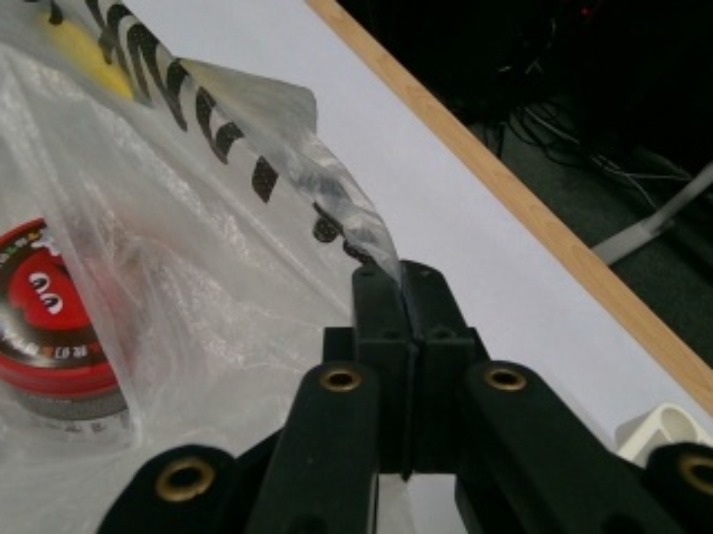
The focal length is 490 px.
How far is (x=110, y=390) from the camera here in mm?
156

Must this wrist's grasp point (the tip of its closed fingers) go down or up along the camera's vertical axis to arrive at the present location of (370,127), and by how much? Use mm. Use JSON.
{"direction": "up", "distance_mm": 114}

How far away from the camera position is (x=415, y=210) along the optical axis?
1.098 ft

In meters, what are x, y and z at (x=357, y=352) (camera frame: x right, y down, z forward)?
(0.000, 0.014, 0.080)

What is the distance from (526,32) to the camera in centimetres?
138.7

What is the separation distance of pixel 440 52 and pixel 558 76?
2.054 feet

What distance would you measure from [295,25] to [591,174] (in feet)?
4.765

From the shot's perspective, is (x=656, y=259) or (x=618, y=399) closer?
(x=618, y=399)

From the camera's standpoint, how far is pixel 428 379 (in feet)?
0.258

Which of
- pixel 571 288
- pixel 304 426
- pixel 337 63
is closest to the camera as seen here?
pixel 304 426

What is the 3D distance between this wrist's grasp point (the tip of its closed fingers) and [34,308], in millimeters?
113

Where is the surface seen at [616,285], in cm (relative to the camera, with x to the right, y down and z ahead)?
(19.7, 1.4, 36.7)

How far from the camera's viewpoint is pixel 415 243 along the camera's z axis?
0.317 metres

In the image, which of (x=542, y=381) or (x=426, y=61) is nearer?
(x=542, y=381)

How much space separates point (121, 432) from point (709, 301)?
5.390ft

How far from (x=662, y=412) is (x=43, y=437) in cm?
24.3

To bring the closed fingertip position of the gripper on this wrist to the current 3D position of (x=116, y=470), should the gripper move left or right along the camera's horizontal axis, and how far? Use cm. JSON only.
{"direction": "left", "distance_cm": 10.2}

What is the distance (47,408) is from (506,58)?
151.1 cm

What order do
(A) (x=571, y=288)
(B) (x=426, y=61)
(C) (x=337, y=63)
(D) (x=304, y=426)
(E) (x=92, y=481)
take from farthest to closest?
(B) (x=426, y=61) > (C) (x=337, y=63) > (A) (x=571, y=288) > (E) (x=92, y=481) > (D) (x=304, y=426)

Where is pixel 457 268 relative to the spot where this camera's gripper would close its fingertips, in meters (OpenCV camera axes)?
(0.058, -0.006, 0.202)

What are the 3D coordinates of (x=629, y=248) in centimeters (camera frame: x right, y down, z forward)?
(79.5, -5.5, 141.0)

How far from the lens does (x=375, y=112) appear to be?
38.7 cm

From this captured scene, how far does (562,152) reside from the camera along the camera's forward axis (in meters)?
1.637

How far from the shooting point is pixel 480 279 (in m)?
0.314

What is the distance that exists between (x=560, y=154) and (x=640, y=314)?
1422 mm

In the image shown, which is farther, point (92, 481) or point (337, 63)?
point (337, 63)

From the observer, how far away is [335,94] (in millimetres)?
384
